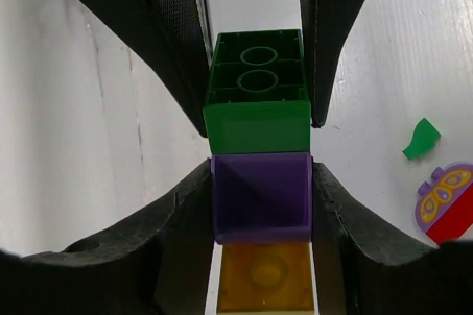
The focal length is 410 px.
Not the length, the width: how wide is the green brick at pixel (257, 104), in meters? Roughly 0.030 meters.
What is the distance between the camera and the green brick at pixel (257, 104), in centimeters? The green brick at pixel (257, 104) sits about 12.0 centimeters away.
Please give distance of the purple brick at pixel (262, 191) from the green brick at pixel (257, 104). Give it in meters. Around 0.030 meters, point to point.
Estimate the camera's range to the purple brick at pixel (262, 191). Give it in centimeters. The camera is 13.2 centimeters from the purple brick at pixel (262, 191).
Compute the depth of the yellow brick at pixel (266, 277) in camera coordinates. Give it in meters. 0.139 meters from the camera.
